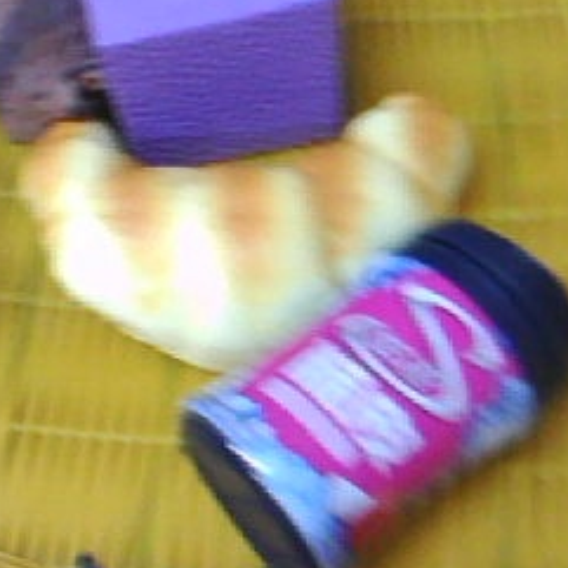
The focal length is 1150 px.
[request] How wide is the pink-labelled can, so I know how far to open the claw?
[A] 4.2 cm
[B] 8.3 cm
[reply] A
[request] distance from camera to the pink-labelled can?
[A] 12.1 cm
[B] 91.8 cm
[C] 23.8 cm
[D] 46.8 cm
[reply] C
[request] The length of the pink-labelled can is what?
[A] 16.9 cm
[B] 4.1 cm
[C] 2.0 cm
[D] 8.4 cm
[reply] D
